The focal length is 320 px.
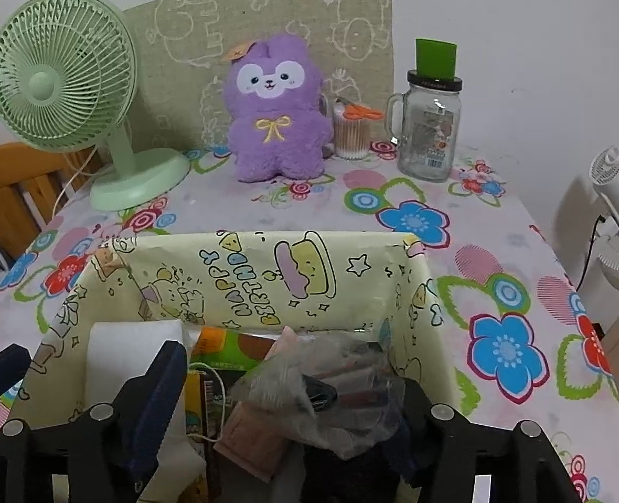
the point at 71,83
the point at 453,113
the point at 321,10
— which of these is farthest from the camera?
the point at 321,10

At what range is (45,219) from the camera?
0.592 m

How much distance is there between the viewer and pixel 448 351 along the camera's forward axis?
118 mm

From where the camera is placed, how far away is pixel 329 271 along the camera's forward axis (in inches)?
7.23

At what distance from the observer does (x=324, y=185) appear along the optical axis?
1.333 feet

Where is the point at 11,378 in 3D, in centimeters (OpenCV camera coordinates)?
(-14.5, 6.2, 9.8)

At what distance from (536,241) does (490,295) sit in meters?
0.131

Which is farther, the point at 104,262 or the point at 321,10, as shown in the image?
the point at 321,10

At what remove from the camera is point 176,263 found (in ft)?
0.604

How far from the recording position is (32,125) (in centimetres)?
25.9

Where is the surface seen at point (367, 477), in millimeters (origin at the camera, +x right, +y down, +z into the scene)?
(30, 102, 121)

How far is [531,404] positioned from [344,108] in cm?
42.2

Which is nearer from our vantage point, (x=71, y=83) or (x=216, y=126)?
(x=71, y=83)

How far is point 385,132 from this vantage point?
488 mm

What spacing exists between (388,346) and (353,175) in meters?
0.290

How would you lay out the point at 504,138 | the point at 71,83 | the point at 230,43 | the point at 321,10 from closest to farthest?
the point at 71,83 < the point at 321,10 < the point at 230,43 < the point at 504,138

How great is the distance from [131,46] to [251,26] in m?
0.213

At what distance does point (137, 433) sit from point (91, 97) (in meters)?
0.355

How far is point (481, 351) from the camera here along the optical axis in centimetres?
22.0

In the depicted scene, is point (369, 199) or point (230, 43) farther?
point (230, 43)

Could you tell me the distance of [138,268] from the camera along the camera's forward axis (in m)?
0.189

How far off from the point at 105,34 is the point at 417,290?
36.9 cm

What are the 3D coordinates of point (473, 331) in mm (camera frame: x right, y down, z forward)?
(136, 63, 235)
